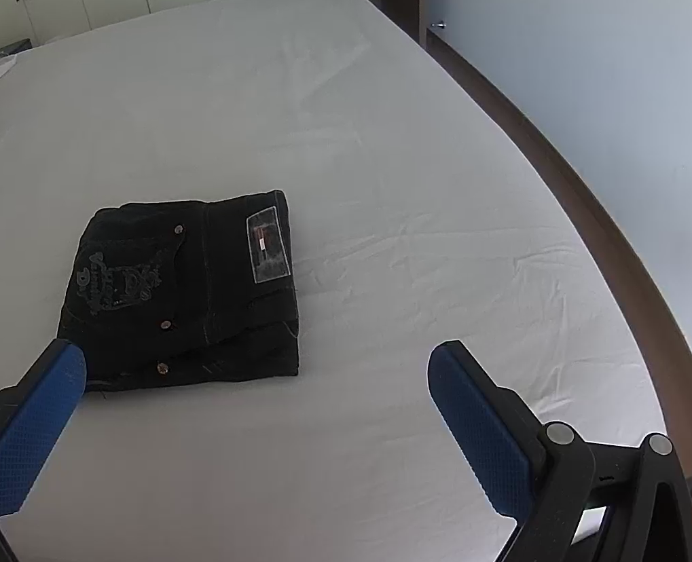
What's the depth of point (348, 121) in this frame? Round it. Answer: approx. 26 inches
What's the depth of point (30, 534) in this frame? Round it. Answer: approx. 10 inches
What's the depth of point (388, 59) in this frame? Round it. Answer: approx. 33 inches
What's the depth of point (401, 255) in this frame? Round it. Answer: approx. 19 inches
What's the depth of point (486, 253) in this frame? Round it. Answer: approx. 19 inches
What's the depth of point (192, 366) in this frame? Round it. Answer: approx. 14 inches
